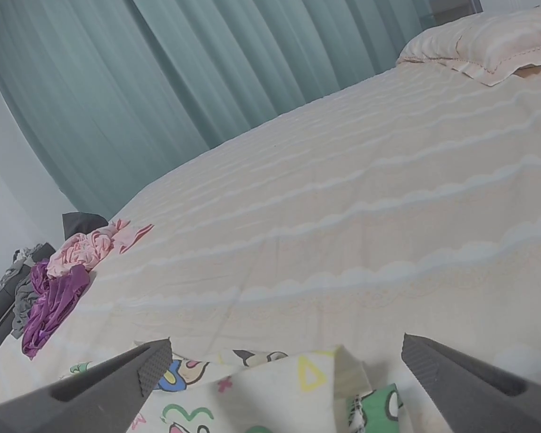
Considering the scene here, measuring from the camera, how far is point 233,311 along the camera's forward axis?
19.5 centimetres

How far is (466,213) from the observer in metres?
0.150

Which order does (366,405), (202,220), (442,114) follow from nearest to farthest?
1. (366,405)
2. (442,114)
3. (202,220)

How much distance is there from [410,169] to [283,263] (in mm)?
163

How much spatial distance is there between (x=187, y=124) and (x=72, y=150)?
1225 millimetres

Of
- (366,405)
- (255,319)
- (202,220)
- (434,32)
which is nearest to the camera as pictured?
(366,405)

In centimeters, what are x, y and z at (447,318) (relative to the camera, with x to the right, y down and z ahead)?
(9.5, 5.4, 10.6)

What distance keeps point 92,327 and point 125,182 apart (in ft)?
6.088

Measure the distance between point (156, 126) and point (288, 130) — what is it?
4.015 feet

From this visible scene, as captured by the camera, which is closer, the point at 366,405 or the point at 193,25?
the point at 366,405

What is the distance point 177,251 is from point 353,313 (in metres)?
0.289

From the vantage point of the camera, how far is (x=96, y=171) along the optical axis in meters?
1.838

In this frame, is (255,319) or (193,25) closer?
(255,319)

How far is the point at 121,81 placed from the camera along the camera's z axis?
1362mm

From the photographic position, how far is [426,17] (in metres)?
0.925

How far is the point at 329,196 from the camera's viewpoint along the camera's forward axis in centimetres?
26.6

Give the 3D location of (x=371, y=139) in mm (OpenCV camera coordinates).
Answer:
(148, -114, 336)

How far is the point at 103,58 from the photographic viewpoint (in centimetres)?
128.0

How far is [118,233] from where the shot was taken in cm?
63.8

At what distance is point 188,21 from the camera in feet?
3.645

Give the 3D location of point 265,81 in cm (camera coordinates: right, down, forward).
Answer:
(-3.1, -74.4, 125.6)

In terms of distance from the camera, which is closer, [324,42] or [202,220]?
[202,220]

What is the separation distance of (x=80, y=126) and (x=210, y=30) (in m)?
1.314
